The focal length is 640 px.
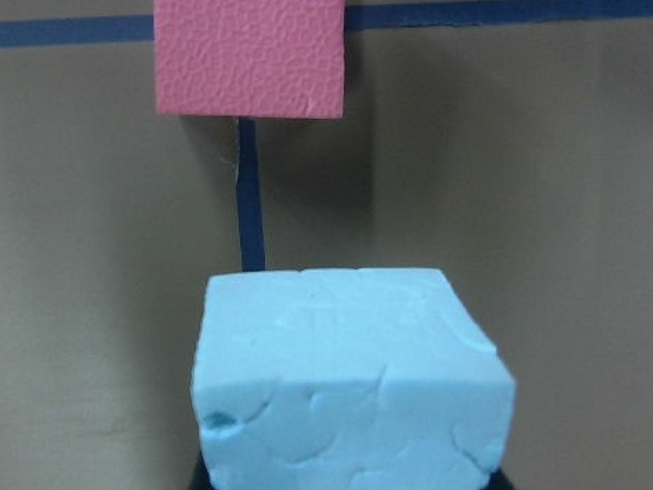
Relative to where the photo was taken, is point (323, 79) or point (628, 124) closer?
point (323, 79)

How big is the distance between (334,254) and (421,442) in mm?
154

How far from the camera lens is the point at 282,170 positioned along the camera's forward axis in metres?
0.27

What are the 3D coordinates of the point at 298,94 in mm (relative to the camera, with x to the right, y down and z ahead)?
(-9, -48, 203)

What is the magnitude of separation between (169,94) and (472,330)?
117mm

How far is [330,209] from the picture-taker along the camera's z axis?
0.903ft

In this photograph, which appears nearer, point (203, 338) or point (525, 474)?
point (203, 338)

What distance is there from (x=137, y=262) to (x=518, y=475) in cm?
20.5

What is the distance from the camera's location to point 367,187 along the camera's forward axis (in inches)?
10.84

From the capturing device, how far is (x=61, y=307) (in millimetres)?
268

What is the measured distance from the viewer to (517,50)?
10.69 inches

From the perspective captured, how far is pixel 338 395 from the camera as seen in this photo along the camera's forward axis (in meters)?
0.13

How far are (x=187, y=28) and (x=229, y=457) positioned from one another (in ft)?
0.43

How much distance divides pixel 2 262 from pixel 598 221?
259 mm

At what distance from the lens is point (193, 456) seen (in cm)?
29.0

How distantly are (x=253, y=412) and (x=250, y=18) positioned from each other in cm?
12.5

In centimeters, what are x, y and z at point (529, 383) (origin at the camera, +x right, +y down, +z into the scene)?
(9.4, 6.4, 30.5)

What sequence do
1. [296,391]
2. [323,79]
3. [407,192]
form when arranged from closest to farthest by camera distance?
1. [296,391]
2. [323,79]
3. [407,192]

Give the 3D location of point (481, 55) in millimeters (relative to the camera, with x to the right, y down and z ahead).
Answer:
(64, -79, 270)

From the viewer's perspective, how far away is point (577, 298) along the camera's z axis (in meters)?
0.30

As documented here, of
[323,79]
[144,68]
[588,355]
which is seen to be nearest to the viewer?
[323,79]

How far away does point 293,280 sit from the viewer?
0.17 meters

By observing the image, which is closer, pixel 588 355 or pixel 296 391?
pixel 296 391
